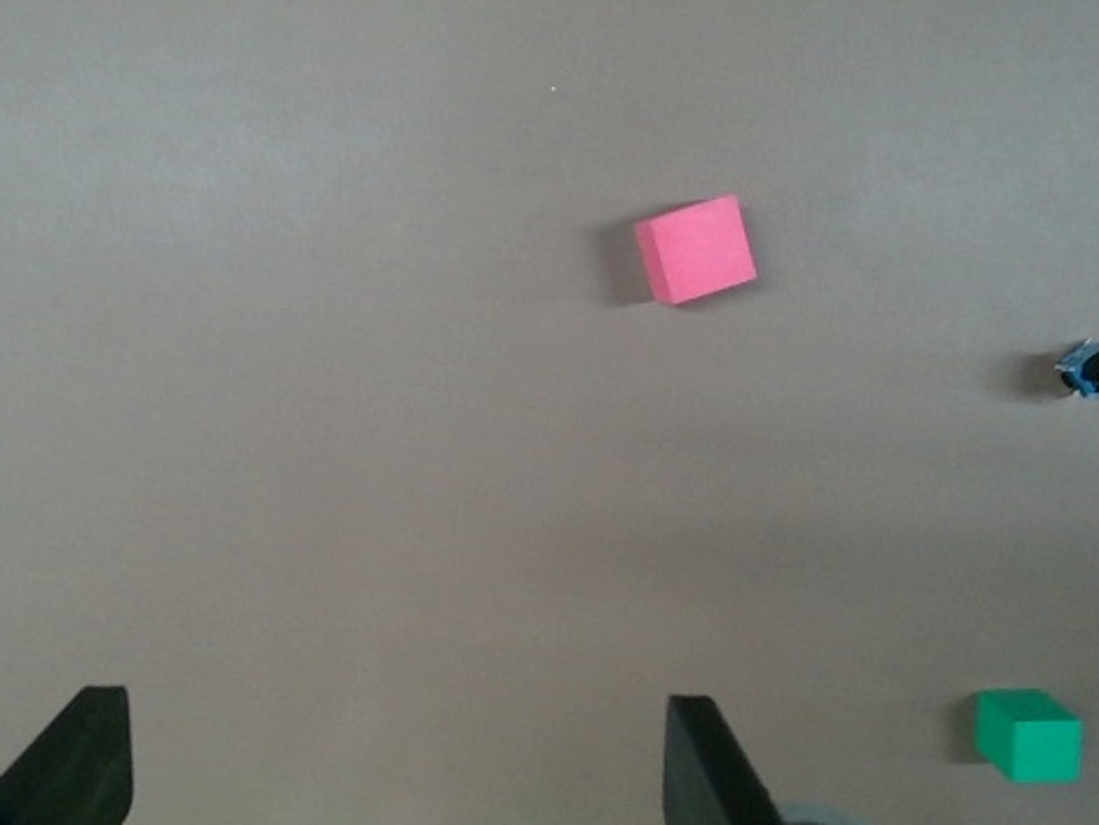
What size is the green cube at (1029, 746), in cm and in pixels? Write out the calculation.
Physical size ≈ 6.9 cm
Opposite edges: (1029, 689), (1029, 781)
Size in the image = 781 - 689 = 92 px
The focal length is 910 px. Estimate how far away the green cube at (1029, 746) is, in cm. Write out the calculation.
Distance from the camera = focal length * physical size / size in the image = 910 * 6.9 / 92 = 68.2 cm
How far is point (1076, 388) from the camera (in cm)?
65.7
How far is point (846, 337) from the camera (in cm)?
67.7
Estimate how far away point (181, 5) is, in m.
0.648
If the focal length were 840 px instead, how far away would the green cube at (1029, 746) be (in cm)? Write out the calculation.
Distance from the camera = focal length * physical size / size in the image = 840 * 6.9 / 92 = 63.0 cm
